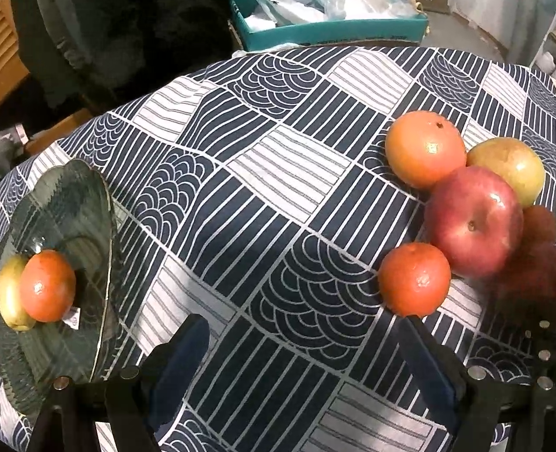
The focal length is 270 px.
Query: is point <299, 253> further away than 8.6 cm from cam
Write 1 for yes and 0 for no.
Result: 1
Query: is point <212, 105> further away than 30 cm from cam
Write 1 for yes and 0 for no.
Result: 0
Query: is point <103, 232> further away than 30 cm from cam
Write 1 for yes and 0 for no.
Result: 0
